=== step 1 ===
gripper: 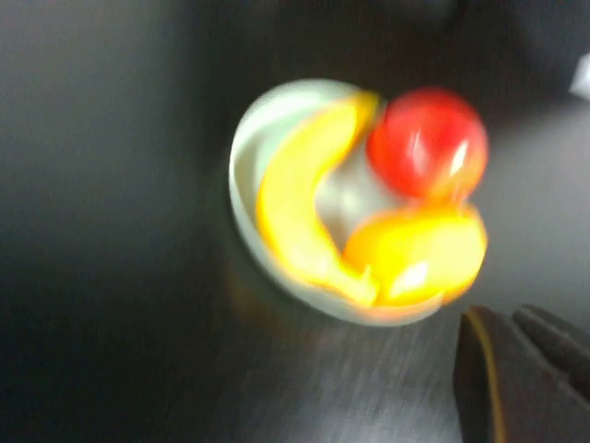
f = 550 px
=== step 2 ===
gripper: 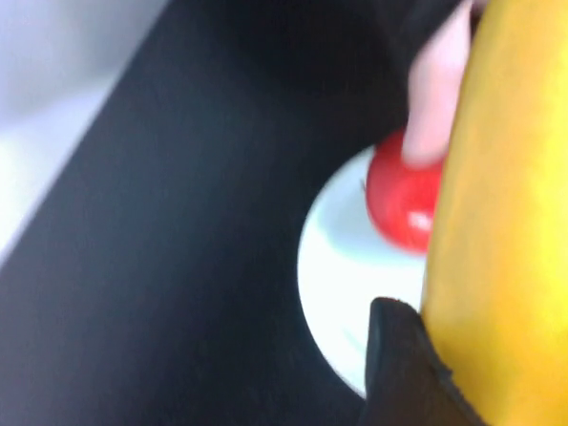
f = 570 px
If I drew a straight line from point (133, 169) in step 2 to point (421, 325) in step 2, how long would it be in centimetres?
43.7 centimeters
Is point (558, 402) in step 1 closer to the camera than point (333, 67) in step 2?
Yes
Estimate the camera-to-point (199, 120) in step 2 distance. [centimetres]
47.4 centimeters
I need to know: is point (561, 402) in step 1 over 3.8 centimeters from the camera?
Yes
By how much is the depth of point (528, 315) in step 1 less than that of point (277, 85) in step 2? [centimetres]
34.0 centimeters
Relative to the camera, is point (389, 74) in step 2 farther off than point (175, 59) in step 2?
No
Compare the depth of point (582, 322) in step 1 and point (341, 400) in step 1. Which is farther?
Point (582, 322) in step 1
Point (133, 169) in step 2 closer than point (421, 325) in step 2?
No
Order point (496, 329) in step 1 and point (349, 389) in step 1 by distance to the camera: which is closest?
Point (496, 329) in step 1
